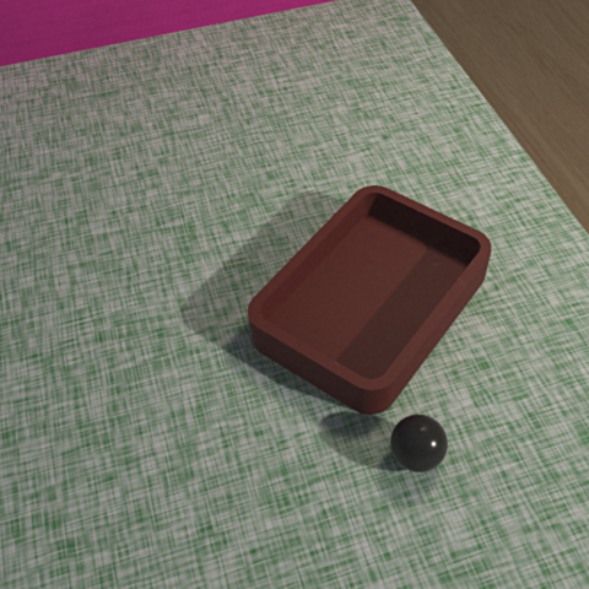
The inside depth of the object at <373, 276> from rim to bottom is 3 cm.
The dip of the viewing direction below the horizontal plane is 52 degrees.
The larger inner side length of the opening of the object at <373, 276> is 16 cm.
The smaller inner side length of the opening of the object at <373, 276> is 11 cm.
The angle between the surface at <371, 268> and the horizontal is 0 degrees.
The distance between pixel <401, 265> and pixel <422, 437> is 18 cm.
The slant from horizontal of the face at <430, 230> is 90 degrees.
